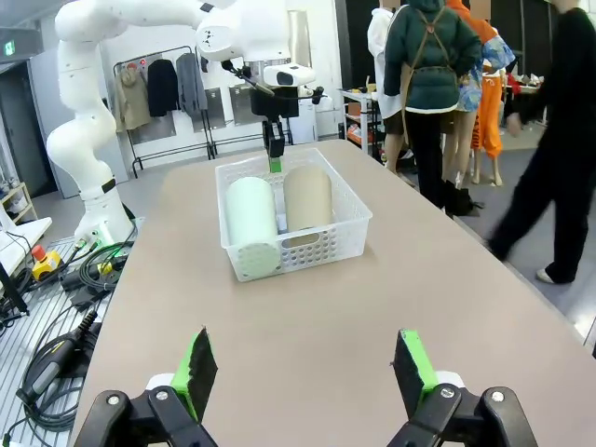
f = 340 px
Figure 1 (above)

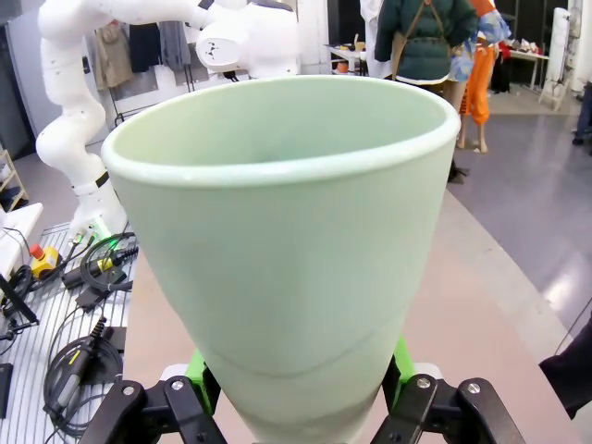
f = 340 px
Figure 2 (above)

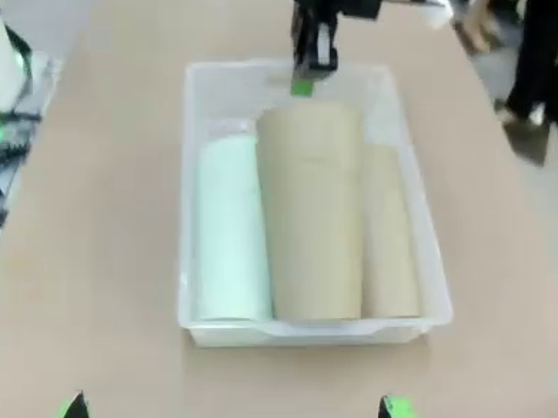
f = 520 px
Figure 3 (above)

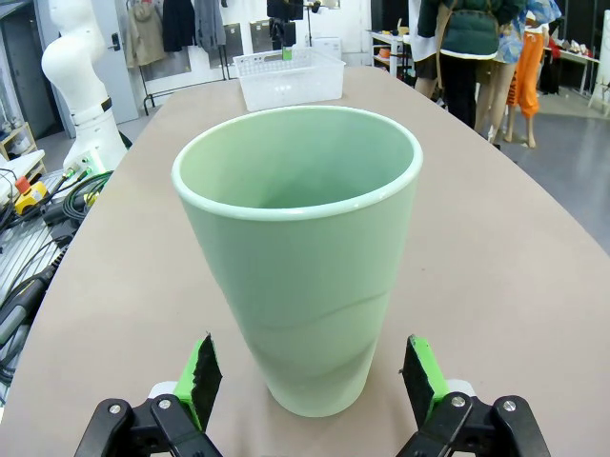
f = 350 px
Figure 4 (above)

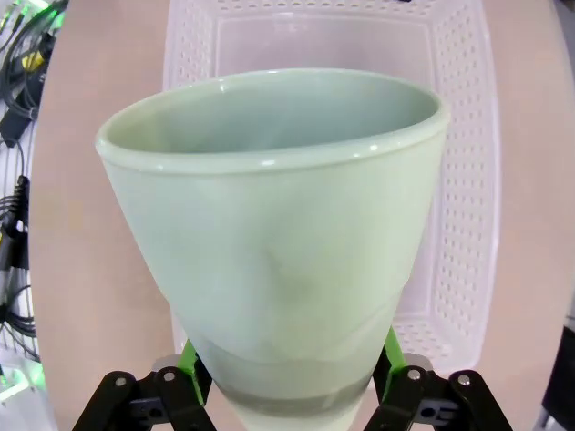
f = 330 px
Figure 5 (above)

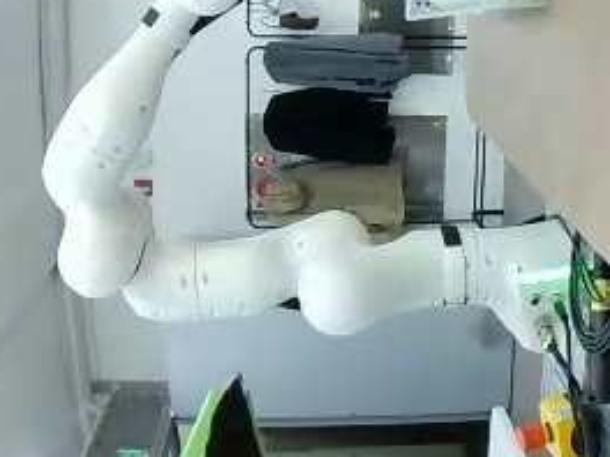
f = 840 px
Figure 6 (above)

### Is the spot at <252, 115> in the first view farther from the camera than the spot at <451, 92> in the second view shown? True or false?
true

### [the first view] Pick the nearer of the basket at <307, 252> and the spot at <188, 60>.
the basket at <307, 252>

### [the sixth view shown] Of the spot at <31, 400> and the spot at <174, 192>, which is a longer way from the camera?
the spot at <174, 192>

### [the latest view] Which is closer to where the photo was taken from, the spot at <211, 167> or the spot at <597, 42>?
the spot at <597, 42>

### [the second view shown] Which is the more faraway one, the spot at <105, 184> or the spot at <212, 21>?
the spot at <105, 184>

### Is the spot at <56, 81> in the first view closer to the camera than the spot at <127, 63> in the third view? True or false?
false

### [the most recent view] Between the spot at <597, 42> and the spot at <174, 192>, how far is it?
12.8 ft

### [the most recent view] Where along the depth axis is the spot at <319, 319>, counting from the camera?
3.6 ft

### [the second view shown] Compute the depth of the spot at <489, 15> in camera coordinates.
4.8 ft

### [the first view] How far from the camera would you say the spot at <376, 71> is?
6.8 ft

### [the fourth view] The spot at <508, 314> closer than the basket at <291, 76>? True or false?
true

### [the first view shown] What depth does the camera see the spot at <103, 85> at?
10.1 ft

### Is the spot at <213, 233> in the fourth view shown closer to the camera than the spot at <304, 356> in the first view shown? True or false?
true

